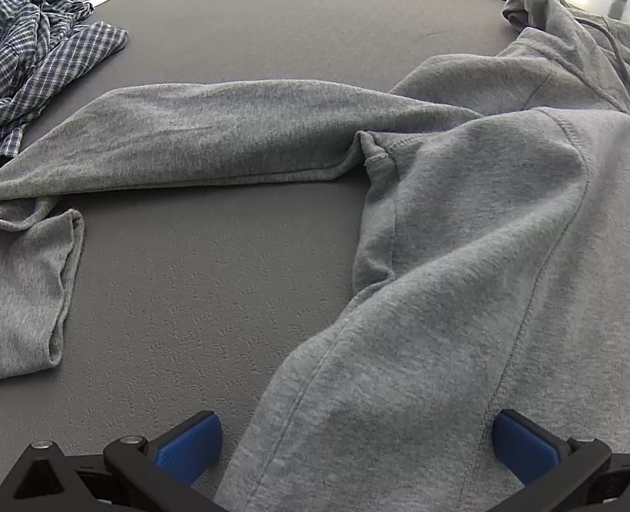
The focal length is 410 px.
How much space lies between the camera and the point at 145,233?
8.17 inches

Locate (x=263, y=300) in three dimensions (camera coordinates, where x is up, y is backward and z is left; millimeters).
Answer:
(-19, -179, 23)

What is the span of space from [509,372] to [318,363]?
7.3cm

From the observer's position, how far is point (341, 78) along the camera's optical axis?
0.28 m

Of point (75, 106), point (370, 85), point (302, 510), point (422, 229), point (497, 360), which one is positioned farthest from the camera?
point (75, 106)

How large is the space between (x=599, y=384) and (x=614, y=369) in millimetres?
11

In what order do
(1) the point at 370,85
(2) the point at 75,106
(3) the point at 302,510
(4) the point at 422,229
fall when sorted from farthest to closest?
(2) the point at 75,106
(1) the point at 370,85
(4) the point at 422,229
(3) the point at 302,510

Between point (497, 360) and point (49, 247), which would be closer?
point (497, 360)

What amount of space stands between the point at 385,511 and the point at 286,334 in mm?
82

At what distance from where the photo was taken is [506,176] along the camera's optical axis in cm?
16.6

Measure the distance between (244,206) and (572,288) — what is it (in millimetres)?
163

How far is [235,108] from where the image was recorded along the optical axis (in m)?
0.22

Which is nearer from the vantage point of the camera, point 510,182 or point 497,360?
point 497,360

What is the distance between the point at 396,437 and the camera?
0.12m

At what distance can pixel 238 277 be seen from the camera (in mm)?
187

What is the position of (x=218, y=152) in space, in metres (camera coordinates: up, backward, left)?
(0.055, -0.208, 0.051)

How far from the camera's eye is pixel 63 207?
0.22m

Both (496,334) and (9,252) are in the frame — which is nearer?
(496,334)

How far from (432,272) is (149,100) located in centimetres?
20.8

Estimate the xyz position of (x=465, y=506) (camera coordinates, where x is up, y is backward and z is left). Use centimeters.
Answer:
(-8.7, -11.8, -5.2)

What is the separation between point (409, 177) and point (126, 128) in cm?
16.8

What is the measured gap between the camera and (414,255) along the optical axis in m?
0.16

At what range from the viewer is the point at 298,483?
108 mm
